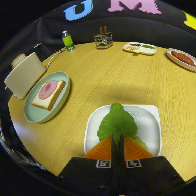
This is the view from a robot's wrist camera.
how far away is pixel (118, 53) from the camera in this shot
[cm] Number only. 34.1
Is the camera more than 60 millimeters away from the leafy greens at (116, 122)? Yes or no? Yes.
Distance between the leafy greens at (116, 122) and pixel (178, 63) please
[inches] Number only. 13.3
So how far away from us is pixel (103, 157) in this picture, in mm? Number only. 78
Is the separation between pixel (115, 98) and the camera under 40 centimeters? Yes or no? Yes.
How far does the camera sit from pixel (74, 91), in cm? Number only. 24.4
